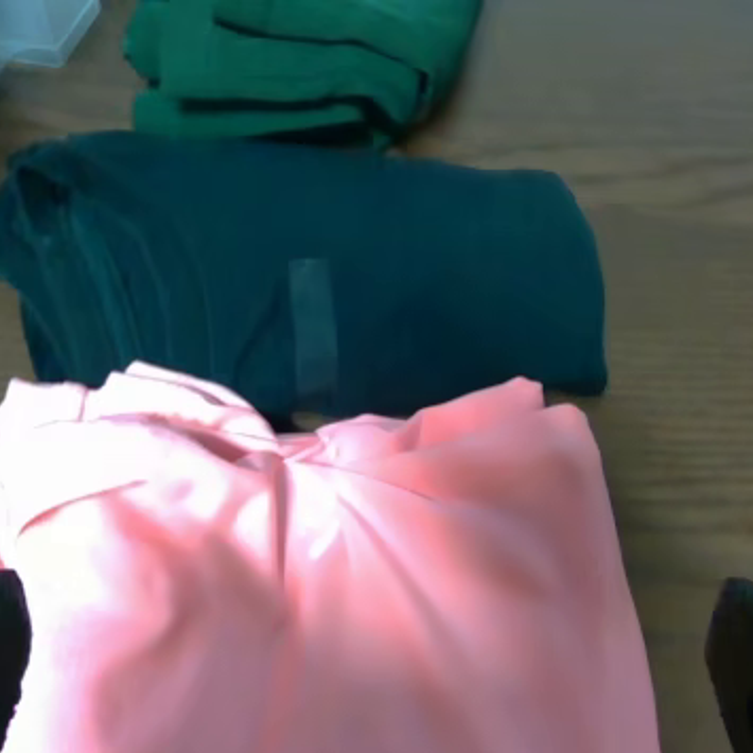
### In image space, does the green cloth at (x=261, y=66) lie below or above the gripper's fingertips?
In the frame, the green cloth at (x=261, y=66) is above the gripper's fingertips.

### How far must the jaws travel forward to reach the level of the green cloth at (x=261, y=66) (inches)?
9.1 inches ahead.

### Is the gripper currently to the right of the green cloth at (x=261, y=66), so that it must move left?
Yep

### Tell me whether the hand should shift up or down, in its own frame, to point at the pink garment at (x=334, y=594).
Move down.

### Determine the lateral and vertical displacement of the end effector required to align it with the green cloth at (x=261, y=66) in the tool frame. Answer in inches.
The gripper should go 1.7 inches left and 2.8 inches up.

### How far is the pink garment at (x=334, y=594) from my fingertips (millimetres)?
I estimate 74 millimetres.

